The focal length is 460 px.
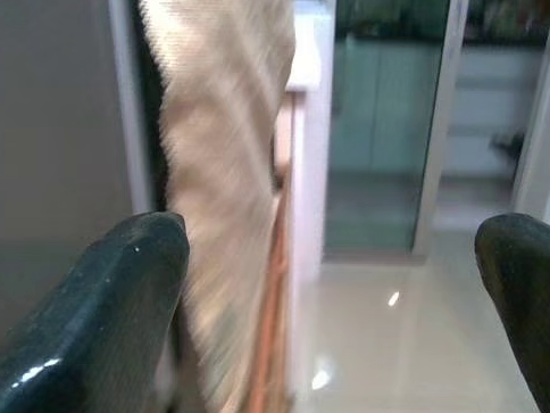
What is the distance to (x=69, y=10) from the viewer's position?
204 mm

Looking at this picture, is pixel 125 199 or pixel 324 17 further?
pixel 324 17

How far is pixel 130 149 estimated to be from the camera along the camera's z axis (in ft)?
0.763

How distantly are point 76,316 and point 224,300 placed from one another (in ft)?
0.692

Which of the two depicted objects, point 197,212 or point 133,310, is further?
point 197,212

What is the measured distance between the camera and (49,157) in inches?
9.28

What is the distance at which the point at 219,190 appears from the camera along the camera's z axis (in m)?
0.246

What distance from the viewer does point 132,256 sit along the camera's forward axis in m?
0.077

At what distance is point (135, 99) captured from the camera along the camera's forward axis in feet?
0.724

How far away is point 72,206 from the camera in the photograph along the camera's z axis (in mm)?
248

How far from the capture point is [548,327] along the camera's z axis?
2.96 inches

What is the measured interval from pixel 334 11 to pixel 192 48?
103.7 cm

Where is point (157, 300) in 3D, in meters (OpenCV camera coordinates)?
(-0.021, 0.017, 0.086)

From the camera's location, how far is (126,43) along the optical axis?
8.21 inches

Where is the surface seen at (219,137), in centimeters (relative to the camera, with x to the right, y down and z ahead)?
(-2.8, -3.5, 23.6)

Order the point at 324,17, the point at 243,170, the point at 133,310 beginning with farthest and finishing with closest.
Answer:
1. the point at 324,17
2. the point at 243,170
3. the point at 133,310

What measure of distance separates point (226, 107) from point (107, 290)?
0.588 ft

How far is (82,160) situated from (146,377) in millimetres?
177

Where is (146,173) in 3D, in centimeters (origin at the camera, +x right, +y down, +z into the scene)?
(-6.6, -1.7, 24.0)

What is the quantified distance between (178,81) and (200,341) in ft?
0.438

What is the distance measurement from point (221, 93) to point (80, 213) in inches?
3.85

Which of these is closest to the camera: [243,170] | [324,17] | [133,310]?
[133,310]

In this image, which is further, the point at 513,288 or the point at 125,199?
the point at 125,199
